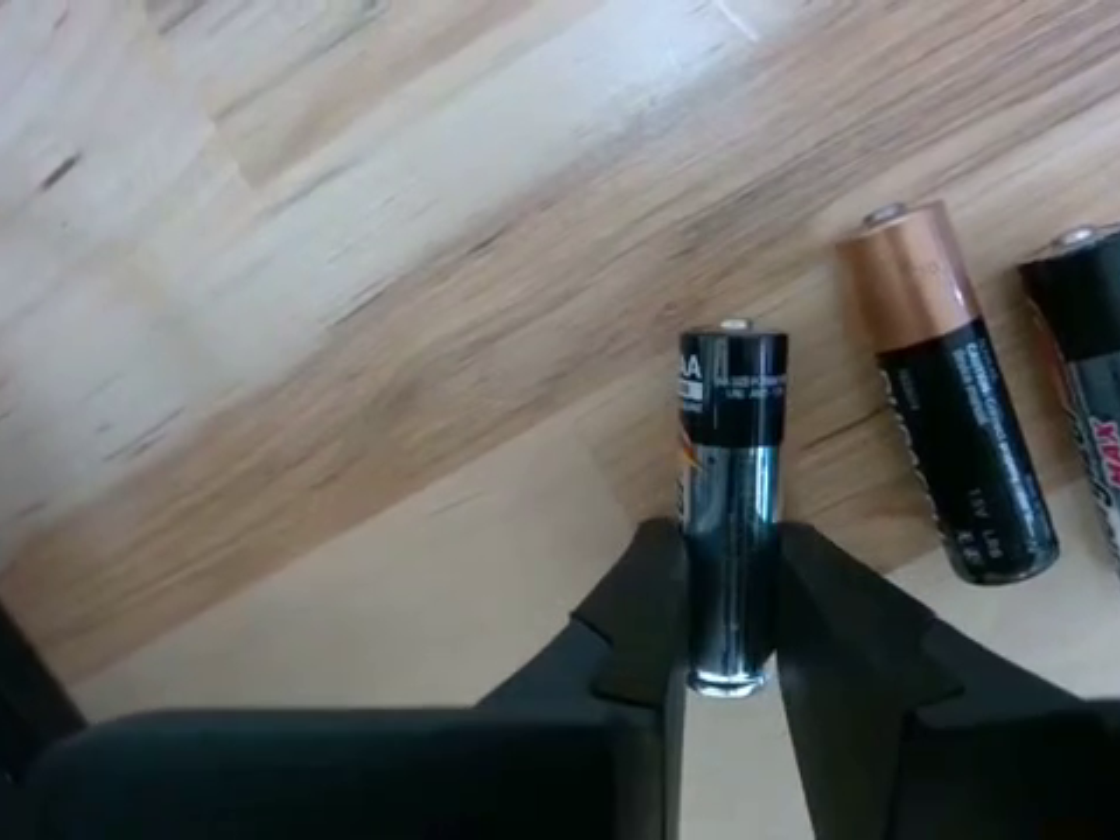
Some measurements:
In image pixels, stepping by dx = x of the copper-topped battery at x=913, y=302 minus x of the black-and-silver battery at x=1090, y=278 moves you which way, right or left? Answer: Left
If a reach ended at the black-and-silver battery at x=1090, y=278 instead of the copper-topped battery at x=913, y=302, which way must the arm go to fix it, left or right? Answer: Left
